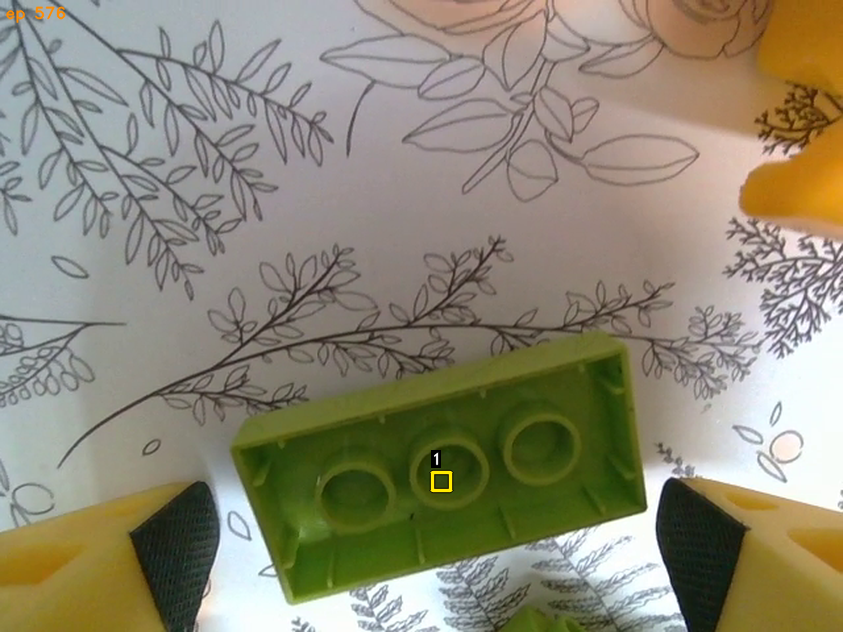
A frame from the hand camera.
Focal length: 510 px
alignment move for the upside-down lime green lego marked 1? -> 0.1 cm to the right; 0.6 cm up.
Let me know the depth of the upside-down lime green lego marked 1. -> 9.1 cm.
